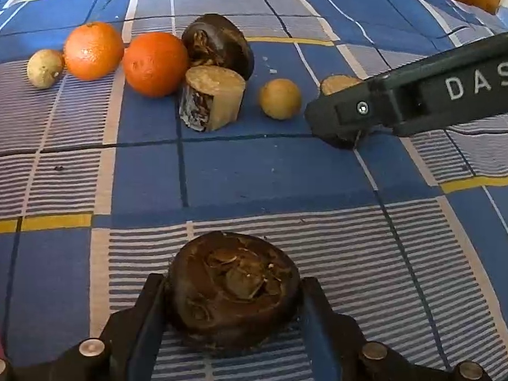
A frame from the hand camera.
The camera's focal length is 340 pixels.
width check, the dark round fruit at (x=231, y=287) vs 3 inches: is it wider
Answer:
No.
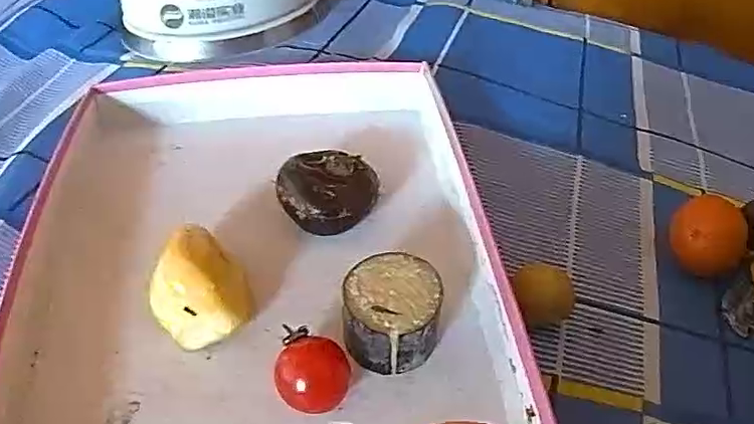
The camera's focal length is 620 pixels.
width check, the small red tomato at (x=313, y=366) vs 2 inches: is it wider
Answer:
No.
